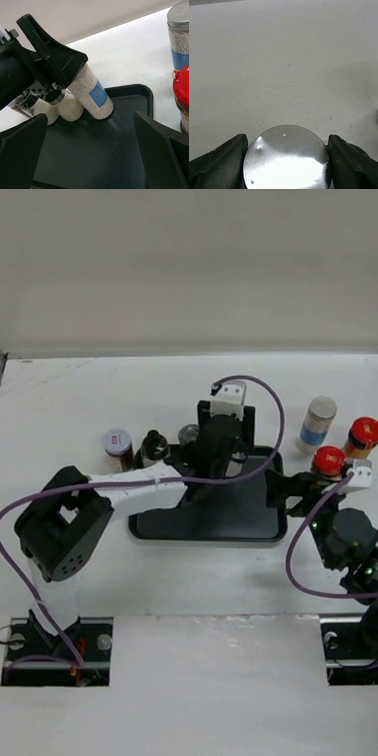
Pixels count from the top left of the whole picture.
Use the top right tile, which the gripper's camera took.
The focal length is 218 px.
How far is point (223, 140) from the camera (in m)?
0.291
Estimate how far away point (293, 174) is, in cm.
13.6
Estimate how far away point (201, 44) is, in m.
0.351
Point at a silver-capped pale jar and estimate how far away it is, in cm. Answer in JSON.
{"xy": [286, 171], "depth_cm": 13.6}
